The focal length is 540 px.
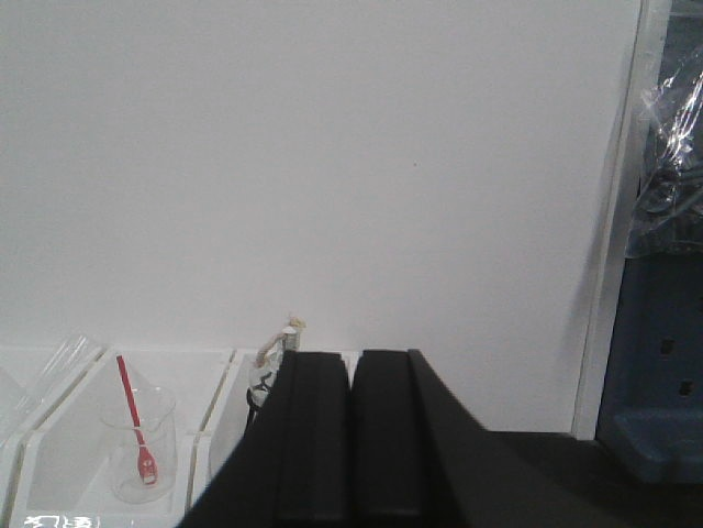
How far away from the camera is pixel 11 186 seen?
2.083 ft

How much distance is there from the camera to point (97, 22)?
59.1 cm

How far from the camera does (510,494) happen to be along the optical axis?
6.9 centimetres

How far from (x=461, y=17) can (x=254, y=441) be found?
604 millimetres

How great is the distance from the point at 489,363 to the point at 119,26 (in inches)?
23.61

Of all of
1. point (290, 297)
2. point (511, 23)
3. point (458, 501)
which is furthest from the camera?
point (290, 297)

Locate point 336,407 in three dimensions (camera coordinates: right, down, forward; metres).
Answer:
(-0.002, 0.028, 0.094)

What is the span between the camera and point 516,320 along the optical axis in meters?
0.701

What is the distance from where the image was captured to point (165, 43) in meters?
0.600

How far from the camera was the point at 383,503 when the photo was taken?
75mm

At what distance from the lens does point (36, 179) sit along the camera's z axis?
24.95 inches

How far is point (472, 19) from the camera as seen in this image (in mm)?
603

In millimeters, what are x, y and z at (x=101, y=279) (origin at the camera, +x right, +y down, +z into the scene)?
(-306, 43, 670)

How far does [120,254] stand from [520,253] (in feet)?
1.610

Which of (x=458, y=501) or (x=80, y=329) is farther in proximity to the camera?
(x=80, y=329)

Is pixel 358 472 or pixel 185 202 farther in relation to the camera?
pixel 185 202

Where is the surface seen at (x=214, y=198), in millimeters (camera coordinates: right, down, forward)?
(-163, -56, 648)

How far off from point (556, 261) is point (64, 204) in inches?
23.58

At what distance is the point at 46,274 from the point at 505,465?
70.7cm

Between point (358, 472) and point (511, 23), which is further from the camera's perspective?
point (511, 23)

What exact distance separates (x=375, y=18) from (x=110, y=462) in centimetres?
57.4

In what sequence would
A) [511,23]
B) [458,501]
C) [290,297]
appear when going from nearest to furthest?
[458,501] → [511,23] → [290,297]

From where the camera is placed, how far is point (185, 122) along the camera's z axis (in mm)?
623
